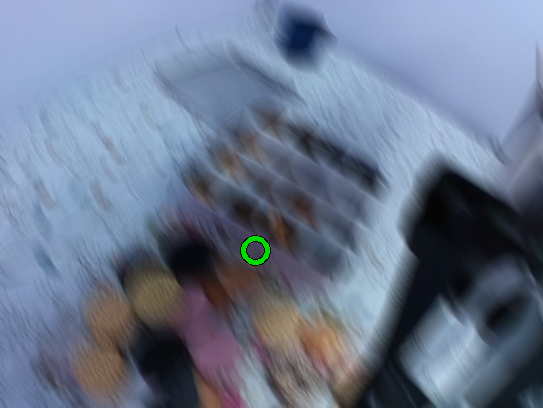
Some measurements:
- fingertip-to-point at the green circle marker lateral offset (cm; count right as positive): -3.4
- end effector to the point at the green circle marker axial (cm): 19.9
